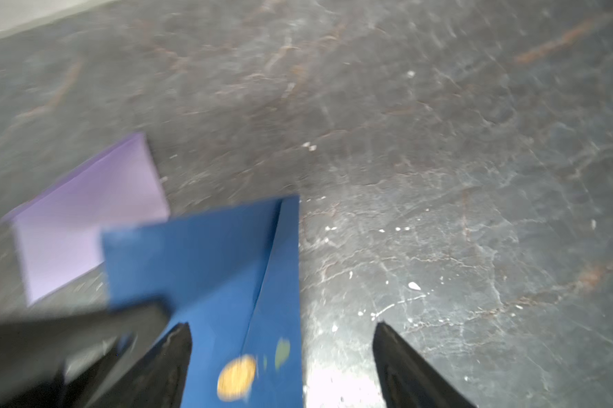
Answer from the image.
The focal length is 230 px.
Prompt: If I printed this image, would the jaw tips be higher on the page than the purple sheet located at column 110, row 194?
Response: No.

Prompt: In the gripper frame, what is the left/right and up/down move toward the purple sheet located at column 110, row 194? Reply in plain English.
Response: It's 20.9 centimeters to the left and 2.6 centimeters down.

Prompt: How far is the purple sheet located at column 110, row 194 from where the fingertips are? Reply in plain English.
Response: Something like 28.0 centimeters.

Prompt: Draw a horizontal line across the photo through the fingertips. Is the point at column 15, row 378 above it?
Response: No.

